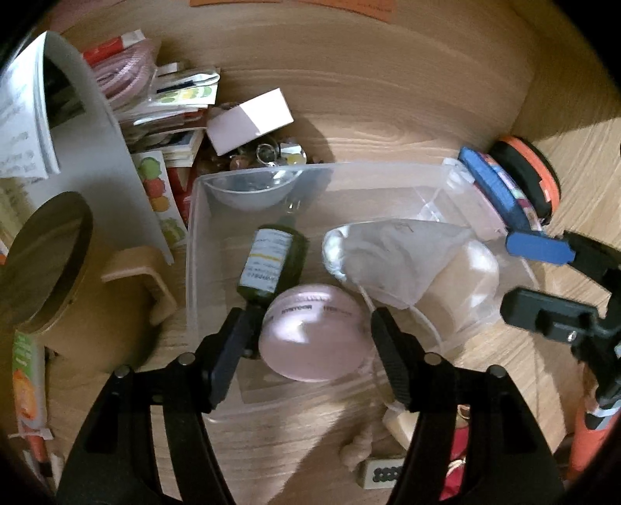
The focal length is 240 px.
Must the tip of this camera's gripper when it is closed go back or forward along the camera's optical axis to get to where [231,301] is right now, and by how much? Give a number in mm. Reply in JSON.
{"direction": "forward", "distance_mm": 54}

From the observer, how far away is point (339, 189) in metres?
0.21

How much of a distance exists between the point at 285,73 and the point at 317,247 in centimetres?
18.9

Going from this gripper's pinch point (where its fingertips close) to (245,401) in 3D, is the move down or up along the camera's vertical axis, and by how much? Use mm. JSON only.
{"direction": "down", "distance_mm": 71}

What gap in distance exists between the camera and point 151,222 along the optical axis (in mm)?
158

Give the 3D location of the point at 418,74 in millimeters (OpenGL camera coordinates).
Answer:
(136, 224, -218)

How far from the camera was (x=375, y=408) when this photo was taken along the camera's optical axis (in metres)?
0.15

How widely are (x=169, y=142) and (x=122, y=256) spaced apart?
0.09 m

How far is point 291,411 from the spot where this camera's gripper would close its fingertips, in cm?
8.0

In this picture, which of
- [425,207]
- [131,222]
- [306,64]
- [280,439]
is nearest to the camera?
[280,439]

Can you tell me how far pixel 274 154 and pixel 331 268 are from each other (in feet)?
0.41

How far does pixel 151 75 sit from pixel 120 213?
10.7 cm

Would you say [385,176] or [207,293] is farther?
[385,176]

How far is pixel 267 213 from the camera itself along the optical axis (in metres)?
0.22

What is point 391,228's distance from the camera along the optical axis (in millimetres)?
154

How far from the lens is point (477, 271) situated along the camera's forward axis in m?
0.15

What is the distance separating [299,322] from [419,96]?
31.3 cm

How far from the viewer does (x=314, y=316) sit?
0.385 feet

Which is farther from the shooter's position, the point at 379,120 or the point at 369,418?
the point at 379,120

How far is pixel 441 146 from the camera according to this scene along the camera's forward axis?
32.1cm

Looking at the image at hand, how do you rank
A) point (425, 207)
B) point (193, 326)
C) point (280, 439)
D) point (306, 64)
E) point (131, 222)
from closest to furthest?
point (193, 326) → point (280, 439) → point (131, 222) → point (306, 64) → point (425, 207)

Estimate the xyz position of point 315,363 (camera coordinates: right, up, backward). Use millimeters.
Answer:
(2, -59, -117)

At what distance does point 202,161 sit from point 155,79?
9.0 centimetres

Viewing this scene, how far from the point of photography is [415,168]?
0.689 ft

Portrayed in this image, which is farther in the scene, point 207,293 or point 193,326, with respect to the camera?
point 207,293

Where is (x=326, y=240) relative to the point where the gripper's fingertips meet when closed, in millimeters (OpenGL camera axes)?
(11, 42, -30)

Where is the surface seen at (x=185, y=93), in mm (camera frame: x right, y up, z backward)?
(-89, 112, -124)
